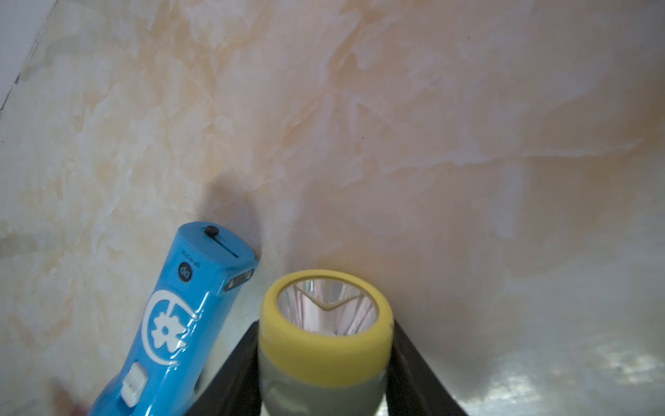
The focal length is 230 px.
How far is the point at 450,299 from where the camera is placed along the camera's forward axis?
90 mm

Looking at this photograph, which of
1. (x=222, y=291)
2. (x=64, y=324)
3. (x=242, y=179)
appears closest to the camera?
(x=222, y=291)

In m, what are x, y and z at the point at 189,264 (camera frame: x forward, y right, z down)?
(0.105, -0.061, 0.027)

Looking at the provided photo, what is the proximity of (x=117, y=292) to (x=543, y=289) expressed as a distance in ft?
0.836

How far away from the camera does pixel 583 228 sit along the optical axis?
0.074 metres

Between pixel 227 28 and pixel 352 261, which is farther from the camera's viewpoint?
pixel 227 28

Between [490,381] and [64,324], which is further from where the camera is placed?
[64,324]

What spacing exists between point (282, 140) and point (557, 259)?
114 millimetres

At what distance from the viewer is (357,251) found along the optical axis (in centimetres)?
10.3

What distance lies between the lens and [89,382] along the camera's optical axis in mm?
200

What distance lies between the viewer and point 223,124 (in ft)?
0.422

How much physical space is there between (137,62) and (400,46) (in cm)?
17.1

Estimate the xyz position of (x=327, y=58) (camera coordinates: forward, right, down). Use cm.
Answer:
(10.4, 0.2, -5.9)

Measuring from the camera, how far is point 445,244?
89 millimetres

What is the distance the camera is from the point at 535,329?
0.262 ft

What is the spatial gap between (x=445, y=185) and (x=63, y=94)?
0.988 ft

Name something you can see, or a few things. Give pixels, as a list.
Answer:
- pale green flashlight (324,360)

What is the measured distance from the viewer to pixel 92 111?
18.1 centimetres
